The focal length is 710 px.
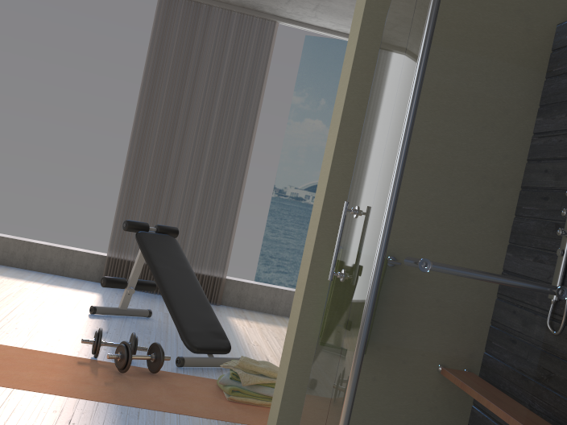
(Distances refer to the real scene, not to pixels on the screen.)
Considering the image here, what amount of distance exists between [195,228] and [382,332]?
455cm

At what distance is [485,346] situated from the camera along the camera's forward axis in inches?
92.3

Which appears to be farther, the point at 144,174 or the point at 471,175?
the point at 144,174

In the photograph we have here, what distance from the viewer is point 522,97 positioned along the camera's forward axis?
2.32 m

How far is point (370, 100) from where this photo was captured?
9.05 feet

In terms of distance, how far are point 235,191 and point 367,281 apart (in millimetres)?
4492

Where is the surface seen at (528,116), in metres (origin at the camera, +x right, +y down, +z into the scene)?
(0.80, -0.31, 2.32)

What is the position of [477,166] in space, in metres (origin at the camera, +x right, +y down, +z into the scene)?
(0.62, -0.15, 2.31)

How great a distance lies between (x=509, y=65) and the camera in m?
2.31

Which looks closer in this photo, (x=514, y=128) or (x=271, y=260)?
(x=514, y=128)

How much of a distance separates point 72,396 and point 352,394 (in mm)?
1664

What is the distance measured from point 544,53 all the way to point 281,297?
4.88 metres

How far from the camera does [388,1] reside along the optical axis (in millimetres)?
3101

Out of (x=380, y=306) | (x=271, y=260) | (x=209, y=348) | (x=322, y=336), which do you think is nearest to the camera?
(x=380, y=306)

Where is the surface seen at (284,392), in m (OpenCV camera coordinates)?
(0.01, 0.79, 3.12)

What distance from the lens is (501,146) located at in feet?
7.60

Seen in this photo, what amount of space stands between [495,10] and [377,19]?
87cm

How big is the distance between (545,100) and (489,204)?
388mm

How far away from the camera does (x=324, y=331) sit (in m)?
2.74

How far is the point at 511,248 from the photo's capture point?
2.34 metres

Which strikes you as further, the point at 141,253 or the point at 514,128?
the point at 141,253

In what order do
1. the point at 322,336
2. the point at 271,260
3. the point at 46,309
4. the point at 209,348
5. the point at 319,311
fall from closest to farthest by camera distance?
the point at 322,336 → the point at 319,311 → the point at 209,348 → the point at 46,309 → the point at 271,260

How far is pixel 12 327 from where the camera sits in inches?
174
